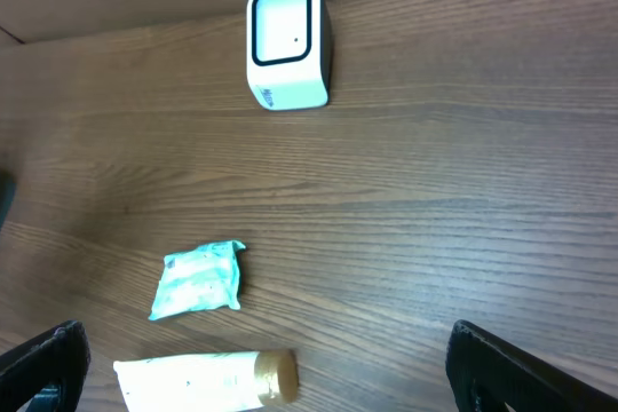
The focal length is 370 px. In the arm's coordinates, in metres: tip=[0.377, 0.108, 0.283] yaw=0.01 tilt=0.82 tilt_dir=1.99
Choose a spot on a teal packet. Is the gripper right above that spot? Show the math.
Teal packet: pixel (198, 282)
Where the gripper would land: (387, 328)
Error right in the picture ≈ -0.198 m
Error up in the picture ≈ 0.048 m
Picture right, in the arm's axes = (cos(yaw), sin(yaw)) = (cos(0.01), sin(0.01)) = (1.000, 0.010)
Picture up, in the arm's axes = (-sin(yaw), cos(yaw)) = (-0.010, 1.000)
Move = error right * picture right + error up * picture up = -0.198 * (1.000, 0.010) + 0.048 * (-0.010, 1.000) = (-0.198, 0.046) m
New position = tip + move = (0.377, 0.108) + (-0.198, 0.046) = (0.179, 0.154) m
Length of the move = sqrt((-0.198)^2 + 0.046^2) = 0.203 m
Lined up (within 0.02 m)? 0.203 >= 0.02, so no
